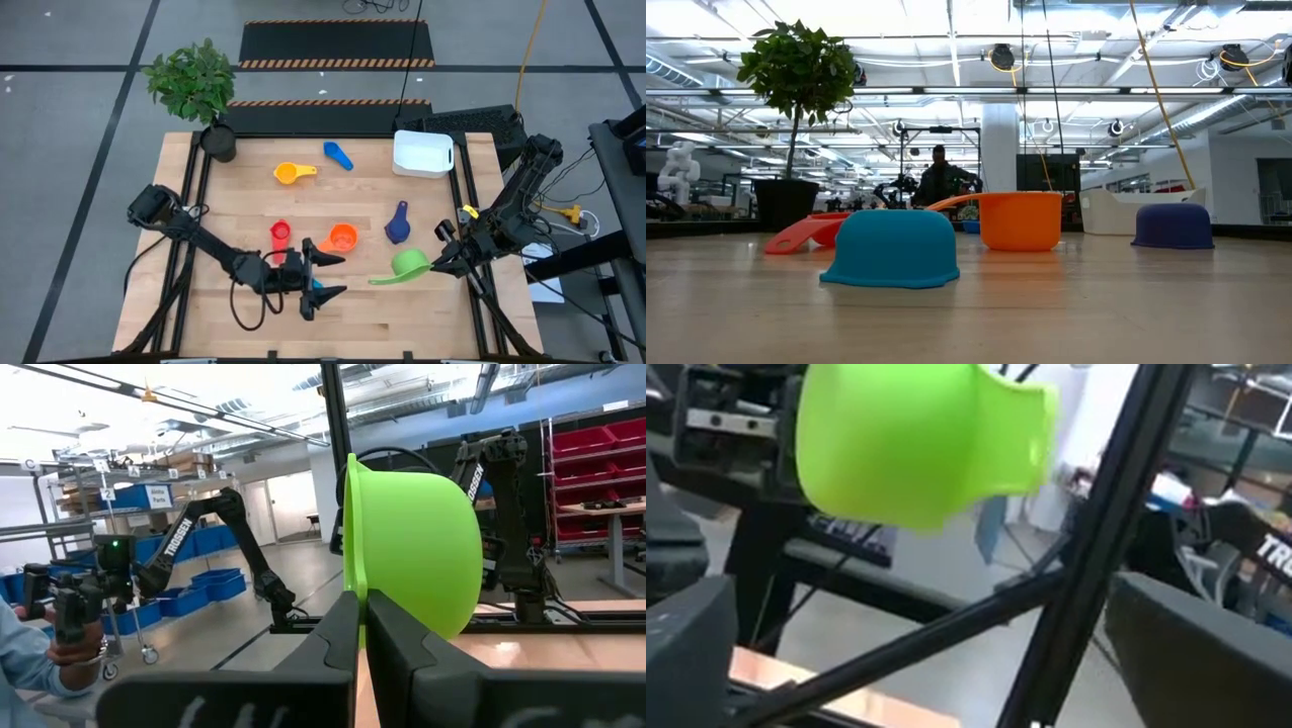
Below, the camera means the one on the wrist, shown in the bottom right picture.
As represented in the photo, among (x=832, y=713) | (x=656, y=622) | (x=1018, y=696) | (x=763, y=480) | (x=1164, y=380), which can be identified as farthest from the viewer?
(x=832, y=713)

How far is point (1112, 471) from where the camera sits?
50.6cm

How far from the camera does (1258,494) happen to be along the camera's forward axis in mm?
5093

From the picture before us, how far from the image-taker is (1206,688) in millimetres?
89

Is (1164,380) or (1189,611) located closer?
(1189,611)

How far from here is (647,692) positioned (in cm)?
7.3

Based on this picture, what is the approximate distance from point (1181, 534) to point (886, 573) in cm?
43.7

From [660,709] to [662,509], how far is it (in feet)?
1.616

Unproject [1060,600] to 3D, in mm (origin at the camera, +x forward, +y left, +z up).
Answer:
(525, -69, -42)

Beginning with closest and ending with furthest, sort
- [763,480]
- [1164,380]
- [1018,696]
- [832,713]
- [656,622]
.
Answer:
[656,622] < [763,480] < [1164,380] < [1018,696] < [832,713]

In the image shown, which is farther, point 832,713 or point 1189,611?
point 832,713

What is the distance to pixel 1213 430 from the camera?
5.054 m

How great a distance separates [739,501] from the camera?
88.0 centimetres

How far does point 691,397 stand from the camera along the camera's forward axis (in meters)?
0.328

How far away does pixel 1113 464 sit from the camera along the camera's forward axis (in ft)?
1.657

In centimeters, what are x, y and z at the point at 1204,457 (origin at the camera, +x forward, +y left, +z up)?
(508.6, -175.6, 68.8)

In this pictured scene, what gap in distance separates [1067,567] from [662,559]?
33.3 centimetres

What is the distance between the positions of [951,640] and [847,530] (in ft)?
1.586

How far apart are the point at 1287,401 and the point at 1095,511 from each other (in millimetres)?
5112

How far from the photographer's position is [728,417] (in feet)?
1.068

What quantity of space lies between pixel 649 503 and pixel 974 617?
29.5cm

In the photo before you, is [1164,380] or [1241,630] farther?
[1164,380]

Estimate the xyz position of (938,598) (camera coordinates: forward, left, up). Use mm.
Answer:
(931, 49, -75)
